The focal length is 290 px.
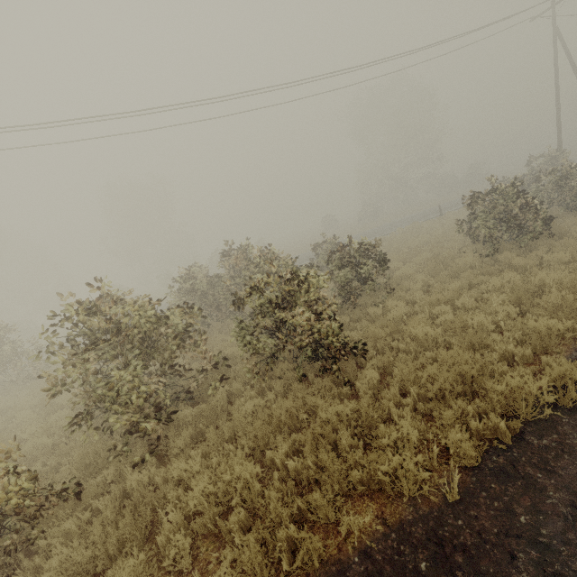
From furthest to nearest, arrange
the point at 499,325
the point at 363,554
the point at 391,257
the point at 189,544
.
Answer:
1. the point at 391,257
2. the point at 499,325
3. the point at 189,544
4. the point at 363,554

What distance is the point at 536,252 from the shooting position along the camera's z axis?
9555mm

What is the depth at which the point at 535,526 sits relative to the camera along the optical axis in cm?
315

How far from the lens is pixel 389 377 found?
232 inches

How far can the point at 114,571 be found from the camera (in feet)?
11.5

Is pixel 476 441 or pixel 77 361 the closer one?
pixel 476 441

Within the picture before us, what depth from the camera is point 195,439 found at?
6355mm

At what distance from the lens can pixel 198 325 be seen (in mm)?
7965

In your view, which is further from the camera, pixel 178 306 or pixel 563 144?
pixel 563 144

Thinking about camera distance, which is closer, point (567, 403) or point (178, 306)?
point (567, 403)

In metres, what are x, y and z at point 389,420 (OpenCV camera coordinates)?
(1.83, 2.38, 5.21)

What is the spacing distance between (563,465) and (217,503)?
16.0ft

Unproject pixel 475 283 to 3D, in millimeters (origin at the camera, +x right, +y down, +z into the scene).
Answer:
(5912, -157, 9117)

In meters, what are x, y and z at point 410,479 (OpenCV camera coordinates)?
(1.59, 2.48, 3.75)

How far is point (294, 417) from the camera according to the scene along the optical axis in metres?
5.59

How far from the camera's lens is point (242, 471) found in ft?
14.3

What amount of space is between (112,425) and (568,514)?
7.94 meters

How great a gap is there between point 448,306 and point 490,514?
5.28 m

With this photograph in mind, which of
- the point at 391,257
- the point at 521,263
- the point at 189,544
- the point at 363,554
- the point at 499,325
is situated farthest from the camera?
the point at 391,257

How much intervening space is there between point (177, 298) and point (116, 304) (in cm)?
644

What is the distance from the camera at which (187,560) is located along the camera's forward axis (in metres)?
3.85
